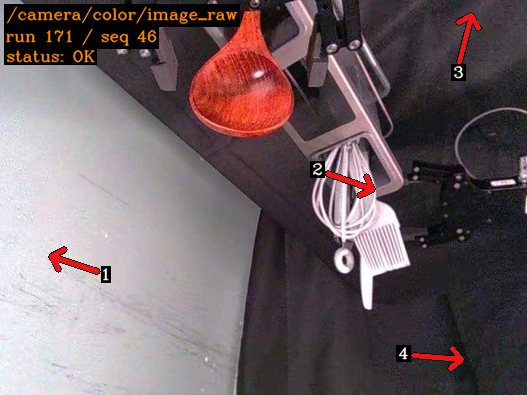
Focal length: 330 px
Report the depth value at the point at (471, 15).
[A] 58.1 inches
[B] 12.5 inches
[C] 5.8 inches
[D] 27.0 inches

B

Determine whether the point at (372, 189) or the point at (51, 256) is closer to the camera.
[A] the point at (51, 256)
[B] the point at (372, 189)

B

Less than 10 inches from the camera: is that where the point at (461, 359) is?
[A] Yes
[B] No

B

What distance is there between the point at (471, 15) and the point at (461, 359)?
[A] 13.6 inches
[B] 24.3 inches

B

